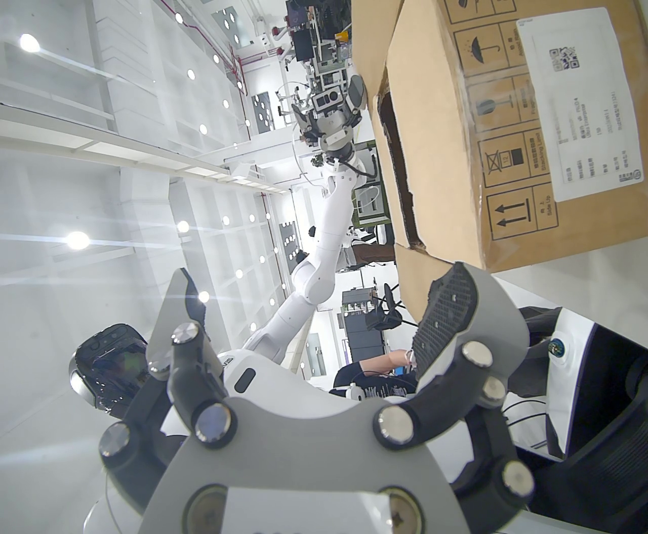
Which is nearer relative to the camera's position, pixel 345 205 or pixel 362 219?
pixel 345 205

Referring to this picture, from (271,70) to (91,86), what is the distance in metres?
4.656

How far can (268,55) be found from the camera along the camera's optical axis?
6.280 metres

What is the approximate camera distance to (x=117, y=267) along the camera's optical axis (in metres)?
3.579

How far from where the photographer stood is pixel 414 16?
170 mm

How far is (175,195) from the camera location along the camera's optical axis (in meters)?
4.767

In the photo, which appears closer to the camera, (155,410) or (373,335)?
(155,410)

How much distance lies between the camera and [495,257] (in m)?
0.162

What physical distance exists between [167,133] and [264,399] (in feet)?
17.562

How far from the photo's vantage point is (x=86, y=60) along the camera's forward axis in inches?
117.49

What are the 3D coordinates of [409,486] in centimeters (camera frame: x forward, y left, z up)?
(4.6, -1.9, -4.7)

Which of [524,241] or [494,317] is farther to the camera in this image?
[524,241]

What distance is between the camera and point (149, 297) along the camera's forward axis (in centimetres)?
402.3

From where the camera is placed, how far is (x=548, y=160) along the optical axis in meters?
0.145

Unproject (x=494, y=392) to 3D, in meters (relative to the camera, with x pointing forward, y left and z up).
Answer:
(0.064, -0.050, -0.038)

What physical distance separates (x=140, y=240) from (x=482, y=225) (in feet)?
16.065

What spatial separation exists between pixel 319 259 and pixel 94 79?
4.771m
